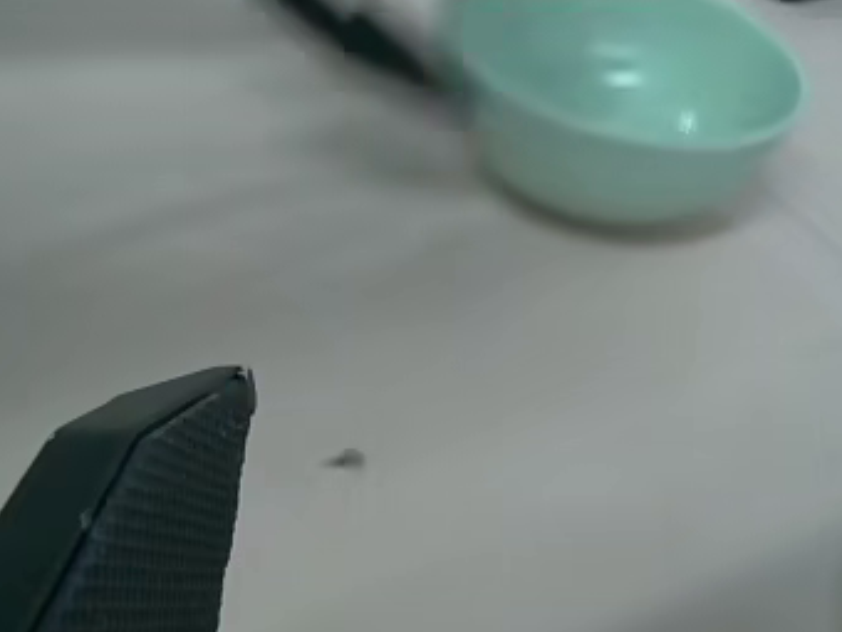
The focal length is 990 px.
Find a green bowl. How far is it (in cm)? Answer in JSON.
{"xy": [632, 97], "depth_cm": 39.8}
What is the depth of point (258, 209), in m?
0.311
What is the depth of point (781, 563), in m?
0.250
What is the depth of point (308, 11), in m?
0.296
